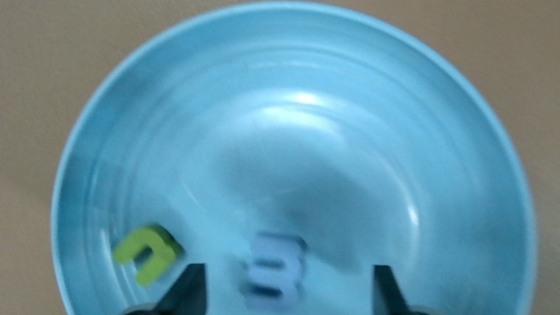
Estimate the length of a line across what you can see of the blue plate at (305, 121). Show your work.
Actual size ≈ 19.1 cm
Opposite edges: (55, 190), (528, 190)
Apparent size = 528 - 55 = 473 px
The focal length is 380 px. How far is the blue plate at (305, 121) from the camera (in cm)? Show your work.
Depth = focal length * actual size / apparent size = 380 * 19.1 / 473 = 15.3 cm
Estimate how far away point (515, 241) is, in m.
0.147
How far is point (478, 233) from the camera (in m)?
0.156
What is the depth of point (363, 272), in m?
0.171
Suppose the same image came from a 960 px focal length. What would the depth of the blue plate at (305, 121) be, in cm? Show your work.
Depth = focal length * actual size / apparent size = 960 * 19.1 / 473 = 38.8 cm
